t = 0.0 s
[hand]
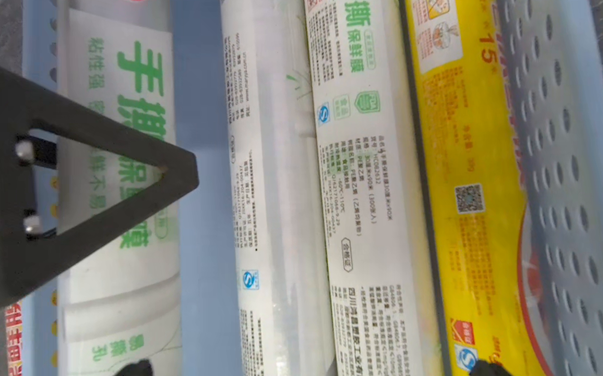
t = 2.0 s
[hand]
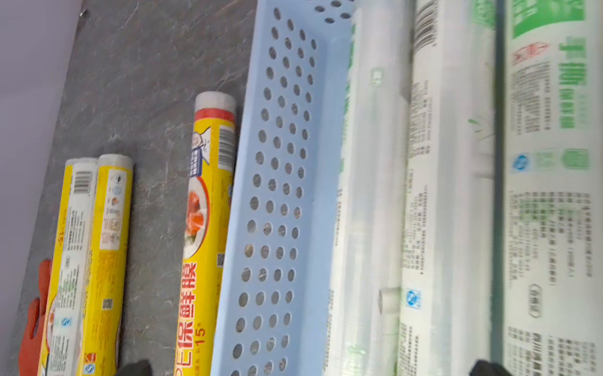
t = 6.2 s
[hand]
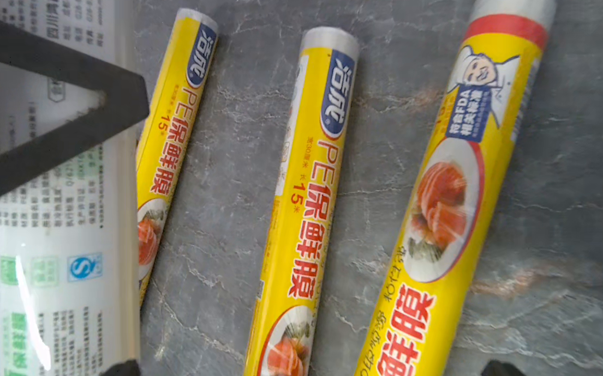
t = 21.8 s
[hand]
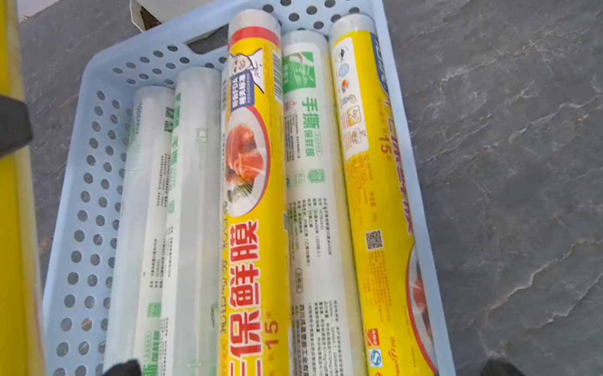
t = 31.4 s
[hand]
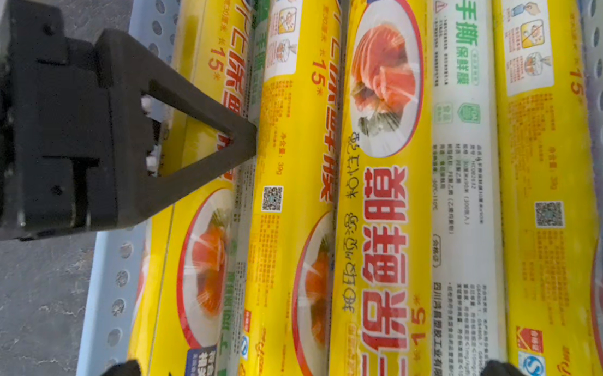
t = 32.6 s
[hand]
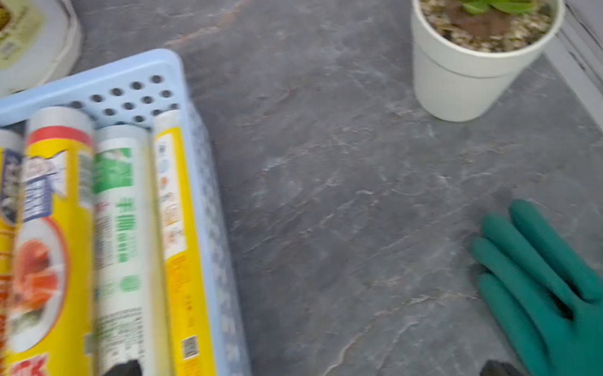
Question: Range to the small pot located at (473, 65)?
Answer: roughly 230 millimeters

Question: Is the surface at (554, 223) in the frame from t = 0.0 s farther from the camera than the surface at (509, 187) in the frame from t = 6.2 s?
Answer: no

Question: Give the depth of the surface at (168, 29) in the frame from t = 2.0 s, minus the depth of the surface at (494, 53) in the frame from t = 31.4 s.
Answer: 297 millimeters

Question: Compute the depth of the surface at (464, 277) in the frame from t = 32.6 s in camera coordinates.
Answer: roughly 254 millimeters

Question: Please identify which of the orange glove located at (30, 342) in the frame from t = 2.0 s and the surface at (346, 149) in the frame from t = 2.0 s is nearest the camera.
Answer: the surface at (346, 149) in the frame from t = 2.0 s

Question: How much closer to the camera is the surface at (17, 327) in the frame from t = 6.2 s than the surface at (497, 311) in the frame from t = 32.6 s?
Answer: 113 millimeters

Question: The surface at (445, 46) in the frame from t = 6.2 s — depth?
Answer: roughly 232 millimeters

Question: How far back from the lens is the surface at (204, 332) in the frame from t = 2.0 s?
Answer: roughly 308 millimeters

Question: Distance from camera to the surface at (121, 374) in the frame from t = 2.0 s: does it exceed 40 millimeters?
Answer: yes

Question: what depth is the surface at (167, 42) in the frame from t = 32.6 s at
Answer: roughly 374 millimeters

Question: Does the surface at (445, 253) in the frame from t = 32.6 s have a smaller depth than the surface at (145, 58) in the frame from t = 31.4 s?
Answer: no

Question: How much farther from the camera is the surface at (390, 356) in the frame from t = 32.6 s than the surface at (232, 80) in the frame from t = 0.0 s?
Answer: 46 millimeters

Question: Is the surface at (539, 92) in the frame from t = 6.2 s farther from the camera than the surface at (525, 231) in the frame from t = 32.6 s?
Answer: no

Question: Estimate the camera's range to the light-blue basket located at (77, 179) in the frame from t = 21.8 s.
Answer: roughly 285 millimeters

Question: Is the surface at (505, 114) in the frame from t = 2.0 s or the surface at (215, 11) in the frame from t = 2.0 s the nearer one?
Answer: the surface at (505, 114) in the frame from t = 2.0 s

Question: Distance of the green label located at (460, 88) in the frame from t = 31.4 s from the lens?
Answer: roughly 176 millimeters

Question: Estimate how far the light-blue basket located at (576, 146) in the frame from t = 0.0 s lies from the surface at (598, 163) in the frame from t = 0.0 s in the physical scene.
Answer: roughly 10 millimeters

